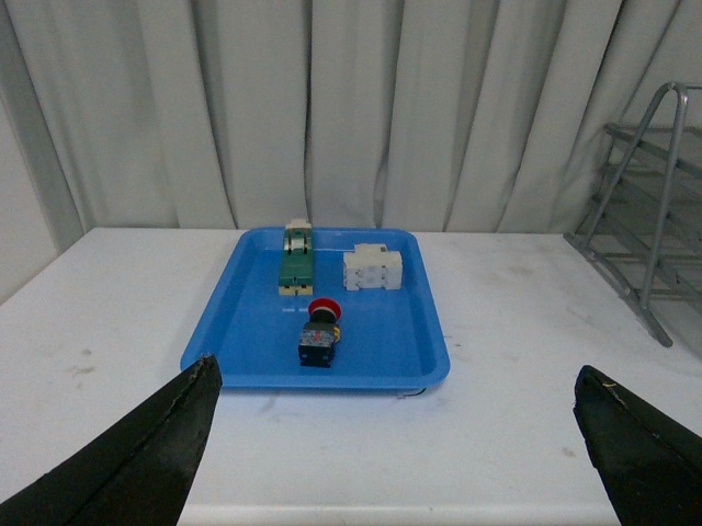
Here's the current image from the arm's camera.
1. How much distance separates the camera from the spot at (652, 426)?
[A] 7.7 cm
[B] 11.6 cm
[A] 7.7 cm
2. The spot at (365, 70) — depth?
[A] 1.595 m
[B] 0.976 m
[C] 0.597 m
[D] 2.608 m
[C] 0.597 m
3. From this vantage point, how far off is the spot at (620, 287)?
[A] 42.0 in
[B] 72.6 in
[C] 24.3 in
[C] 24.3 in
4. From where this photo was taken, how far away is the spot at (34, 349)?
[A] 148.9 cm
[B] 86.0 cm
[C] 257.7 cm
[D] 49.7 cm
[D] 49.7 cm
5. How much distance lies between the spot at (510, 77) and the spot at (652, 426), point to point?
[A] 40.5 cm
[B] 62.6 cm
[B] 62.6 cm
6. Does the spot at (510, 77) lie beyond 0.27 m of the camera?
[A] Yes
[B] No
[A] Yes
